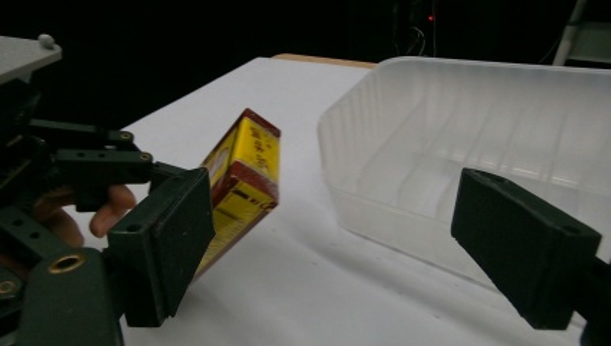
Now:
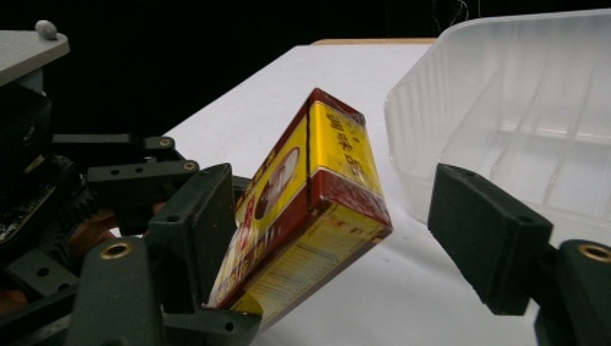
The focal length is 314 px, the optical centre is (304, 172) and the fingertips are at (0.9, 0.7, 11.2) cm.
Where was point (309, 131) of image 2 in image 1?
[235, 137]
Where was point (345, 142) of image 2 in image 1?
[259, 146]
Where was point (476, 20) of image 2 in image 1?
[404, 58]
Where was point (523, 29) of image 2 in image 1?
[442, 70]
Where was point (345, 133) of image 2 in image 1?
[261, 141]
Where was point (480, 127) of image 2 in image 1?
[402, 149]
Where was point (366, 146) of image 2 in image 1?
[276, 151]
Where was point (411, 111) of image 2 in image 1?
[343, 131]
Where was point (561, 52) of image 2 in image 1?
[469, 92]
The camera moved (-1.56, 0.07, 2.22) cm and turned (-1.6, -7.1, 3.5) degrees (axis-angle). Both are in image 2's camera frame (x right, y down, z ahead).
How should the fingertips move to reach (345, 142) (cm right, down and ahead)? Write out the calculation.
Match in image 1: (259, 146)
Lens distortion: small
Without the rotation = (259, 146) rotated by (1.6, 7.1, -3.5) degrees = (296, 139)
Parallax in x = 296 − 345 = -49 px
Pixels from centre = 296 − 304 = -8 px
Depth = (focal length × move right − pixels from centre × move ahead) ÷ parallax = (314 × (-1.56) − (-8) × 2.22) ÷ (-49) = (-489.84 − (-17.76)) ÷ (-49) = -472.08 ÷ (-49) = 9.6 cm
Right of the camera = (x − centre x) × depth ÷ focal length = (345 − 304) × 9.6 ÷ 314 = 1.3 cm
Down from the camera = (y − centre y) × depth ÷ focal length = (142 − 172) × 9.6 ÷ 314 = -0.9 cm
Offset = (right, down, depth) − fingertips = (1.3, -0.9, 9.6) − (0.9, 0.7, 11.2) = (0.4, -1.6, -1.6) cm
Between the fingers? no
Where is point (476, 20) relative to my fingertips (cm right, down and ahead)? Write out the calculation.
Match in image 1: (404, 58)
Lens distortion: small
Without the rotation = (404, 58) rotated by (1.6, 7.1, -3.5) degrees = (442, 35)
Parallax in x = 442 − 476 = -34 px
Pixels from centre = 442 − 304 = 138 px
Depth = (focal length × move right − pixels from centre × move ahead) ÷ parallax = (314 × (-1.56) − 138 × 2.22) ÷ (-34) = (-489.84 − 306.36) ÷ (-34) = -796.2 ÷ (-34) = 23.4 cm
Right of the camera = (x − centre x) × depth ÷ focal length = (476 − 304) × 23.4 ÷ 314 = 12.8 cm
Down from the camera = (y − centre y) × depth ÷ focal length = (20 − 172) × 23.4 ÷ 314 = -11.3 cm
Offset = (right, down, depth) − fingertips = (12.8, -11.3, 23.4) − (0.9, 0.7, 11.2) = (11.9, -12.0, 12.2) cm
Between the fingers? no
